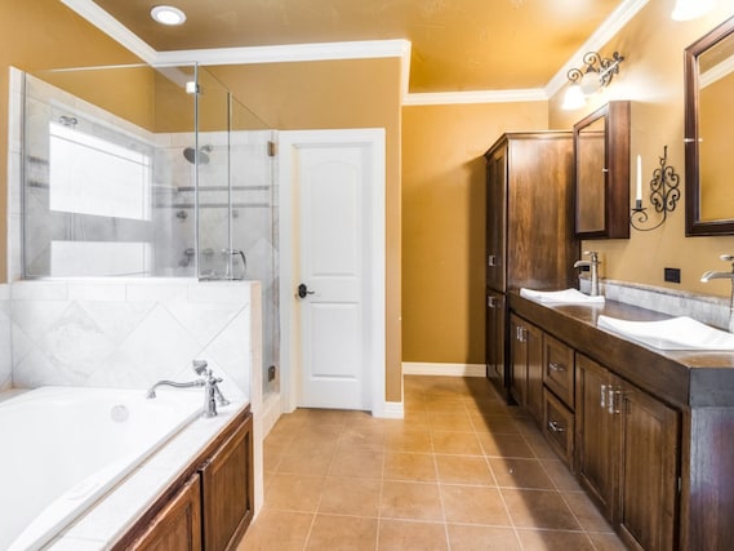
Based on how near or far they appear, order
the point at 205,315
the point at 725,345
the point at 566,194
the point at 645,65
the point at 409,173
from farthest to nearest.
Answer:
1. the point at 409,173
2. the point at 566,194
3. the point at 645,65
4. the point at 205,315
5. the point at 725,345

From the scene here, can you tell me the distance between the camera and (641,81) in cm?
229

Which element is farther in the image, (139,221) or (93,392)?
(139,221)

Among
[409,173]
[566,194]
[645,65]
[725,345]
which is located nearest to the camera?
[725,345]

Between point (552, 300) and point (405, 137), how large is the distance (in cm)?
212

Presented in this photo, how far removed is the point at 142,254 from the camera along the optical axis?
2.36 meters

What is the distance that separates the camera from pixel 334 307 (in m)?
3.04

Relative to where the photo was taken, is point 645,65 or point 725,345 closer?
point 725,345

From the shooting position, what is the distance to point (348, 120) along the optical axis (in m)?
2.88

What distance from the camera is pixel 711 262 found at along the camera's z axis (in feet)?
5.81

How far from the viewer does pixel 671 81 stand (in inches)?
79.9

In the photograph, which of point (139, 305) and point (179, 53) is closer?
point (139, 305)

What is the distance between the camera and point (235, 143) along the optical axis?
2673mm

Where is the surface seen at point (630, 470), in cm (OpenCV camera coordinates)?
(98, 73, 150)

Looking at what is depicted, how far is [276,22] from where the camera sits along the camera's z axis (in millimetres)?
2539

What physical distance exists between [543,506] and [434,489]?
519 mm

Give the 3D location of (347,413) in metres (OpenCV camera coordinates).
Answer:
(-0.15, 1.04, 3.00)

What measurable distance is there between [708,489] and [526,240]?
201 centimetres

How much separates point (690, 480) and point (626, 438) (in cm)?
35

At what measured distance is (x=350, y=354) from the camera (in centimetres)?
305

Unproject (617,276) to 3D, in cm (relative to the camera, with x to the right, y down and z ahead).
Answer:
(158, 1, 254)

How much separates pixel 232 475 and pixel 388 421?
148cm

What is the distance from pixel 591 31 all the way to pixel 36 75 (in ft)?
10.8
